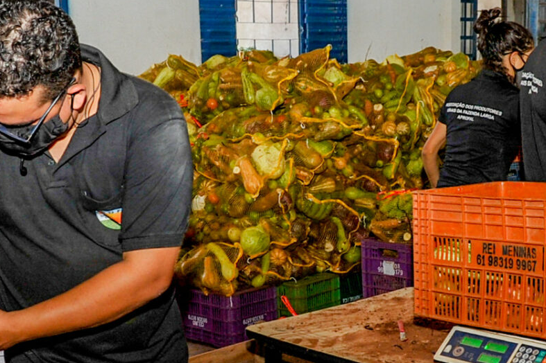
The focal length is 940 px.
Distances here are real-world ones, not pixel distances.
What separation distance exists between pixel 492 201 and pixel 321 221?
3.29 meters

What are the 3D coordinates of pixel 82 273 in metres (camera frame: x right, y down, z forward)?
(-0.54, 0.27, 2.69)

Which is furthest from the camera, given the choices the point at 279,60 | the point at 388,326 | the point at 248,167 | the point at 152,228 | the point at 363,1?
the point at 363,1

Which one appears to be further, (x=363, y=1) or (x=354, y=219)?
(x=363, y=1)

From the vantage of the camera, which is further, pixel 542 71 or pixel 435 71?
pixel 435 71

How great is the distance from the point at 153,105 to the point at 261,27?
8.20m

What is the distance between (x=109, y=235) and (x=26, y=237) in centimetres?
26

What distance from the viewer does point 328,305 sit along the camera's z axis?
21.5ft

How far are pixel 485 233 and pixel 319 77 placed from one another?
404cm

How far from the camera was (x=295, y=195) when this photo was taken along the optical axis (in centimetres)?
617

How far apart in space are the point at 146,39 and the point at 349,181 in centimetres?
361

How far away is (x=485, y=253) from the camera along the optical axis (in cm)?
310

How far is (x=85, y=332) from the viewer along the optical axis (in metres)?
2.78

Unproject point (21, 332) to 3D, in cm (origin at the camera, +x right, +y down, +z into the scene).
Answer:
(-64, 39, 240)

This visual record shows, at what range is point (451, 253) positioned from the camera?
323 centimetres

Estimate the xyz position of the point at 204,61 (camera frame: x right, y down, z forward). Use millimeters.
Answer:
(-692, -1207, 9743)

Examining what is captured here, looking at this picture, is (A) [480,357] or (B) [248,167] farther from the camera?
(B) [248,167]

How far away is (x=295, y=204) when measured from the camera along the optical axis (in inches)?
243

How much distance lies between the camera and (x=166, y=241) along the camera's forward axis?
2516 mm

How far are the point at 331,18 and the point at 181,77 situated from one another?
168 inches

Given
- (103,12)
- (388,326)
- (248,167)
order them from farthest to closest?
(103,12)
(248,167)
(388,326)

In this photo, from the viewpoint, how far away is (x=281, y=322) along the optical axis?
12.3 ft

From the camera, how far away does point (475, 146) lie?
16.2 ft
